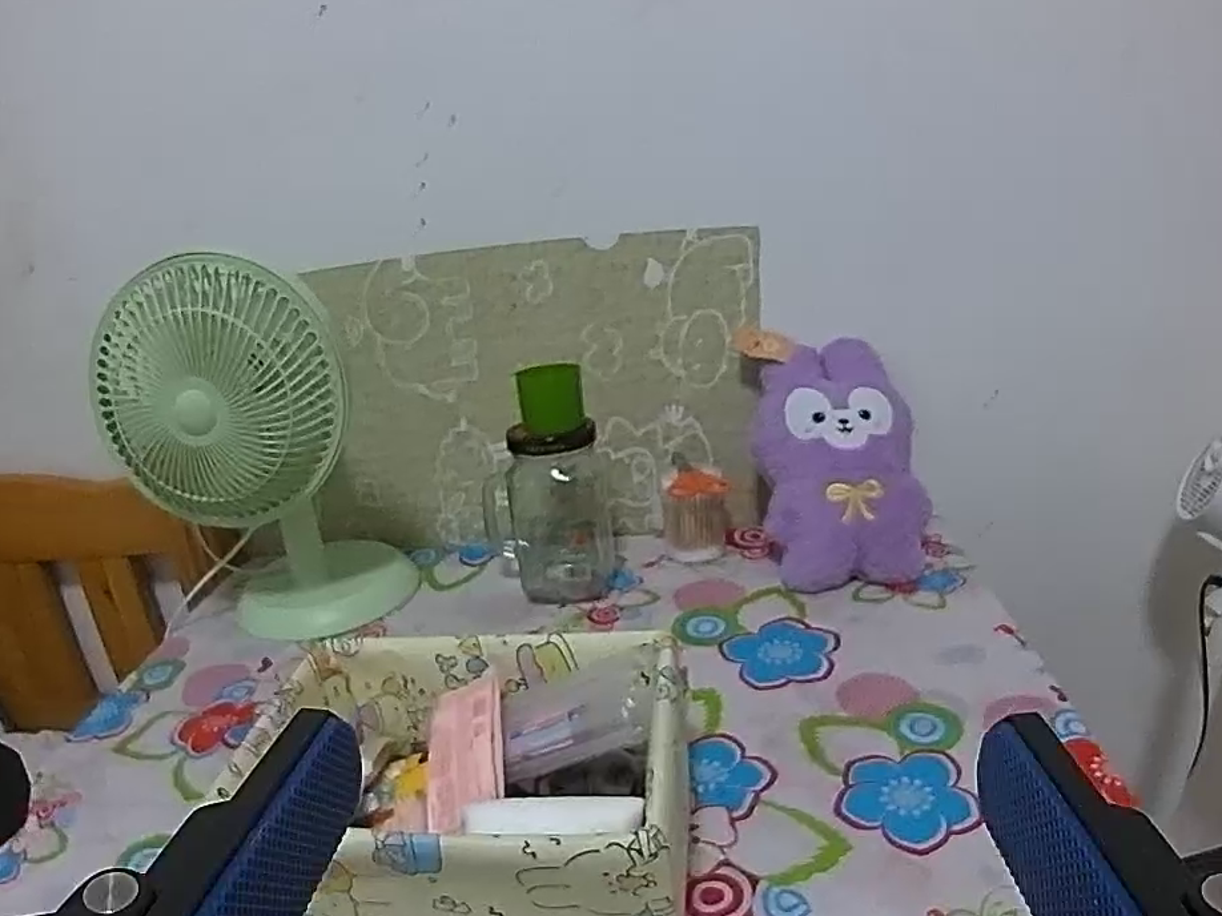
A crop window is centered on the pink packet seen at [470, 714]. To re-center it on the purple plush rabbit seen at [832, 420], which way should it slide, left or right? right
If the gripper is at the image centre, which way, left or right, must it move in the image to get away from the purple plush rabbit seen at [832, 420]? left
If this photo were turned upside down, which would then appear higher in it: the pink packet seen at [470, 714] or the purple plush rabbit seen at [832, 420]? the pink packet
